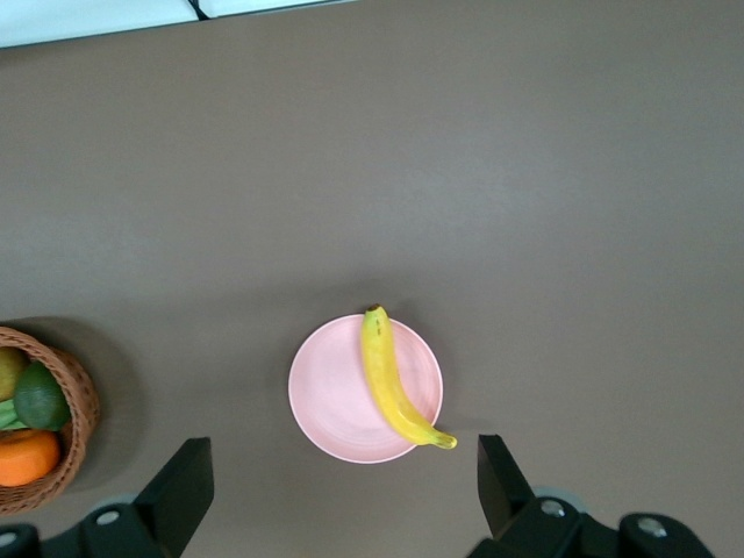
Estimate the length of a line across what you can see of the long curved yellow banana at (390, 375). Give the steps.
True size ≈ 16.6 cm
Edge pixels: (363, 325), (428, 444)
Apparent size = sqrt((428 - 363)^2 + (444 - 325)^2) = 136 px
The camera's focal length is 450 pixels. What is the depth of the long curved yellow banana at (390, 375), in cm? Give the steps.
Depth = focal length * true size / apparent size = 450 * 16.6 / 136 = 54.9 cm
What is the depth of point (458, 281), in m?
0.58
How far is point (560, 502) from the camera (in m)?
0.10
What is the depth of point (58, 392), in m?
0.55
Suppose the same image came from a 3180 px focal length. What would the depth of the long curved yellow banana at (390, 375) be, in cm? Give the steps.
Depth = focal length * true size / apparent size = 3180 * 16.6 / 136 = 388.1 cm
